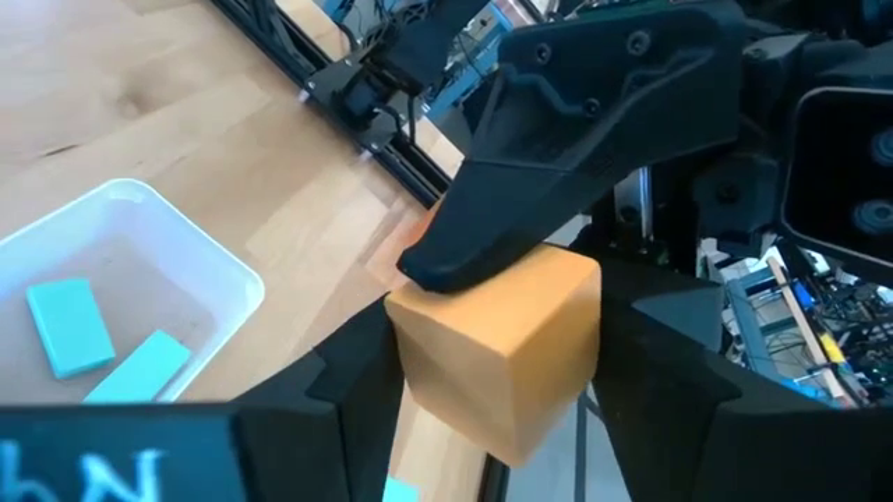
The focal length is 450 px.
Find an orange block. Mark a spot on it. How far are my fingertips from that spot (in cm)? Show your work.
Where the fingertips would meet: pixel (488, 327), depth ≈ 10.9 cm
Orange block: pixel (497, 340), depth ≈ 7.9 cm
Ahead = object depth − fingertip depth = 7.9 − 10.9 = -3.0 cm
Right of the fingertips ≈ -0.1 cm
Down from the fingertips ≈ -0.3 cm
Total distance = √(ahead² + right² + down²) = √((-3.0)² + (-0.1)² + (-0.3)²) = 3.0 cm
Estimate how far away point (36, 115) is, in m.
0.355
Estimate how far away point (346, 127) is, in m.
0.594
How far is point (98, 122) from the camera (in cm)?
38.6
